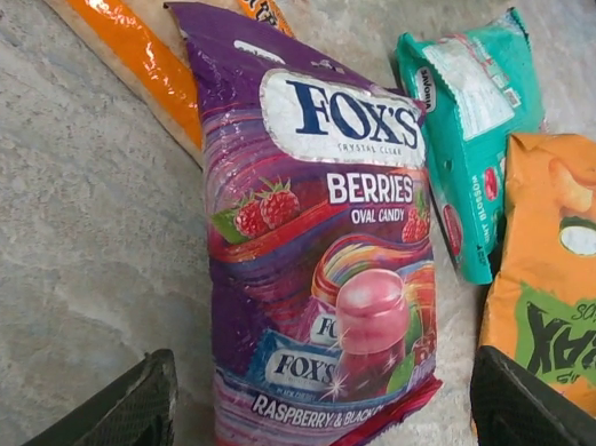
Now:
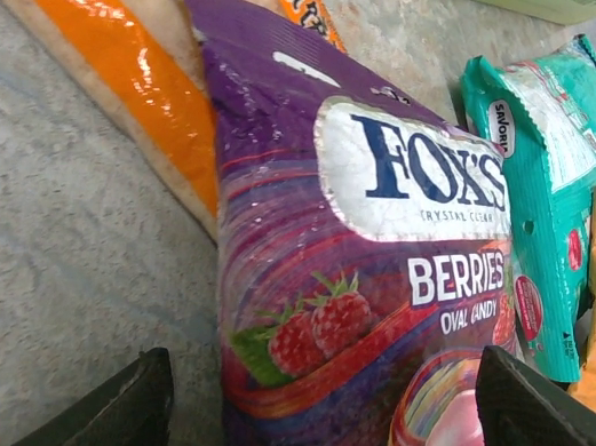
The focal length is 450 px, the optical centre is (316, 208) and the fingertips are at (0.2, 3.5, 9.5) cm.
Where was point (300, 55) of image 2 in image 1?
[254, 41]
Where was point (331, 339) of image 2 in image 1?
[273, 217]
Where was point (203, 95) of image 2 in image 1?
[189, 71]
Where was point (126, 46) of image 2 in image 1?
[138, 41]
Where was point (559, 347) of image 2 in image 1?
[475, 257]
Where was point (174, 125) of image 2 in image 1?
[171, 91]
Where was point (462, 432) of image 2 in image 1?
[376, 295]
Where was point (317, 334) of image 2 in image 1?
[263, 214]
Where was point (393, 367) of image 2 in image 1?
[316, 239]
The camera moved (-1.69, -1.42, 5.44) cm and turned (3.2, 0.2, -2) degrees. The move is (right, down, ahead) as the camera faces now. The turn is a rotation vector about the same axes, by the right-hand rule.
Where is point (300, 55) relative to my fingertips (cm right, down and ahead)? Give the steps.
Match in image 1: (254, 41)
Lens distortion: small
Corrected for the turn = (254, 41) rotated by (-3.2, -0.2, 2) degrees = (259, 67)
Shift in x = 259 - 300 = -41 px
Pixels from centre = 259 - 316 = -57 px
Depth = (focal length * move right - pixels from centre * move ahead) / shift = (450 * (-1.69) - (-57) * 5.44) / (-41) = (-760.5 - (-310.08)) / (-41) = -450.42 / (-41) = 11.0 cm
Right of the camera = (x - centre x) * depth / focal length = (300 - 316) * 11.0 / 450 = -0.4 cm
Down from the camera = (y - centre y) * depth / focal length = (55 - 208) * 11.0 / 450 = -3.7 cm
Offset = (right, down, depth) - fingertips = (-0.4, -3.7, 11.0) - (0.2, 3.5, 9.5) = (-0.6, -7.2, 1.5) cm
Between the fingers? no
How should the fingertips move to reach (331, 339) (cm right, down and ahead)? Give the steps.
Match in image 1: (273, 217)
Lens distortion: small
Corrected for the turn = (273, 217) rotated by (-3.2, -0.2, 2) degrees = (271, 241)
Shift in y = 241 - 339 = -98 px
Pixels from centre = 241 - 208 = 33 px
Depth = (focal length * move down - pixels from centre * move ahead) / shift = (450 * (-1.42) - 33 * 5.44) / (-98) = (-639 - 179.52) / (-98) = -818.52 / (-98) = 8.4 cm
Right of the camera = (x - centre x) * depth / focal length = (331 - 316) * 8.4 / 450 = 0.3 cm
Down from the camera = (y - centre y) * depth / focal length = (339 - 208) * 8.4 / 450 = 2.4 cm
Offset = (right, down, depth) - fingertips = (0.3, 2.4, 8.4) - (0.2, 3.5, 9.5) = (0.1, -1.1, -1.1) cm
Between the fingers? maybe
